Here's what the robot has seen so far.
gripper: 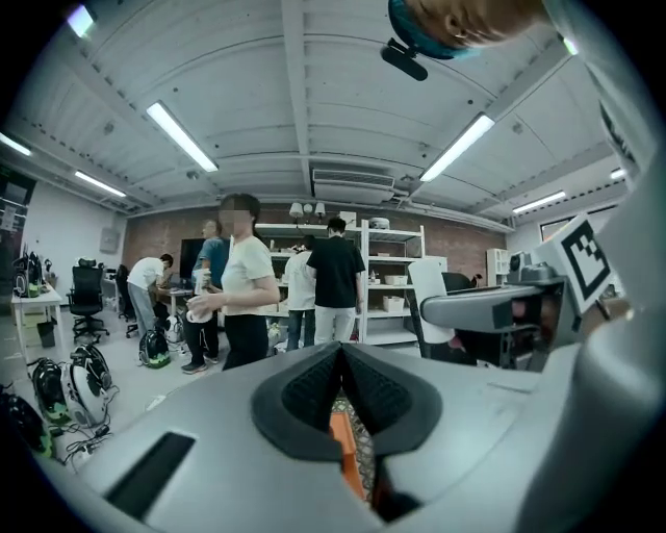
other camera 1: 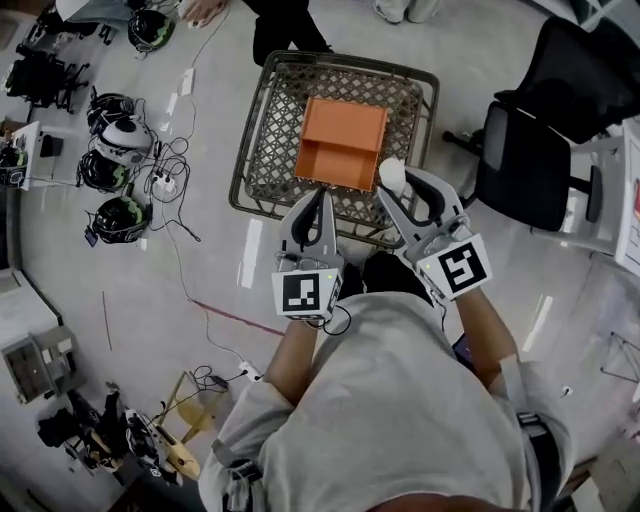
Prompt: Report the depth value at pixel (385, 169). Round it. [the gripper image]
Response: approximately 222 centimetres

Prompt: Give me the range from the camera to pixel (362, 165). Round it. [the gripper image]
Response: approximately 218 centimetres

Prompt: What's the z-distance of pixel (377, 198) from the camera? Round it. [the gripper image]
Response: approximately 262 centimetres

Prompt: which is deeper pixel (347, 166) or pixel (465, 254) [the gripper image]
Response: pixel (465, 254)

